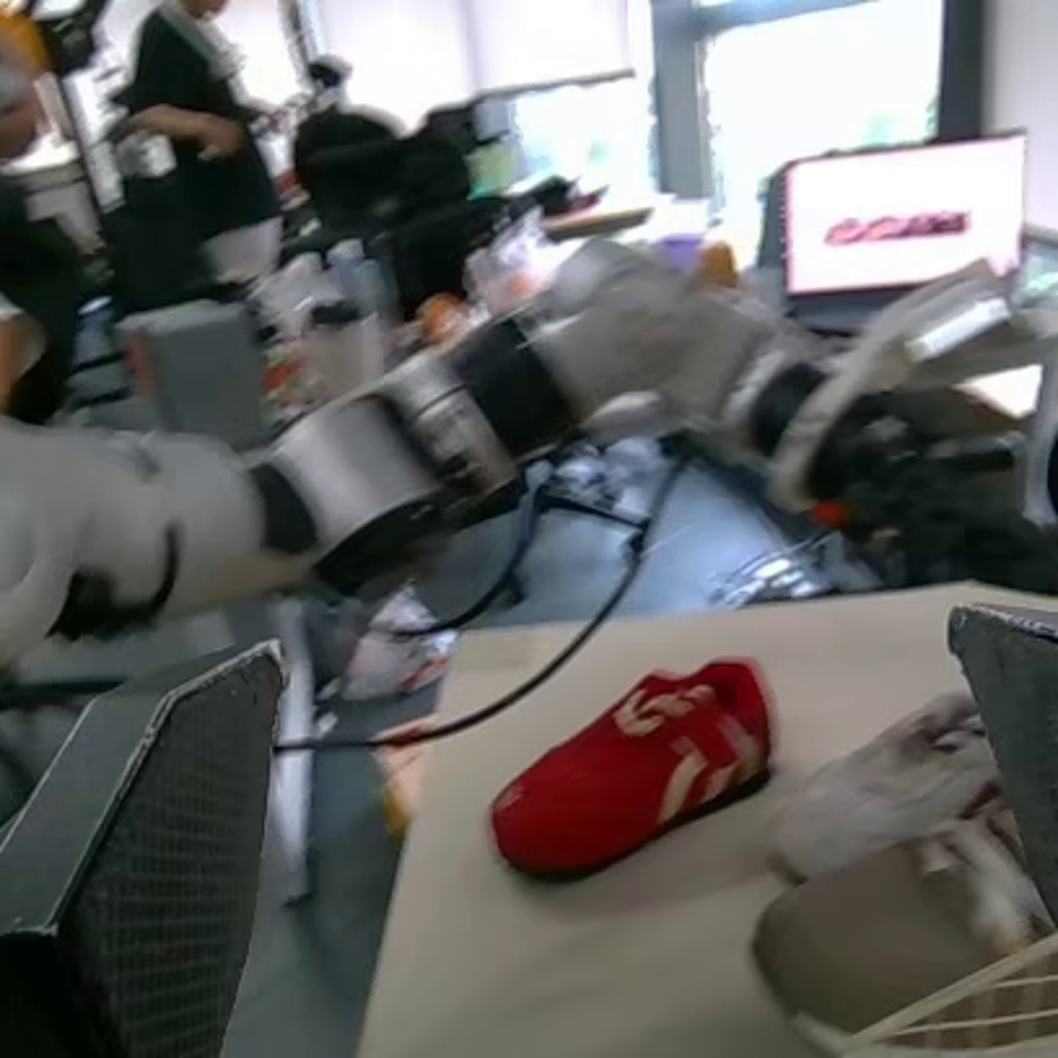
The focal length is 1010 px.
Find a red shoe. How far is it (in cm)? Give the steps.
Position in the image: (685, 745)
Opposite edges: (497, 839), (767, 701)
Apparent span = sqrt((767 - 497)^2 + (839 - 701)^2) = 303 px
Actual span: about 15.9 cm
Distance from the camera = focal length * actual span / apparent span = 1010 * 15.9 / 303 = 53.0 cm
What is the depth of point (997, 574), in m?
0.40
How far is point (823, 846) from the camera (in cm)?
45.5
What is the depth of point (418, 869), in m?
0.51
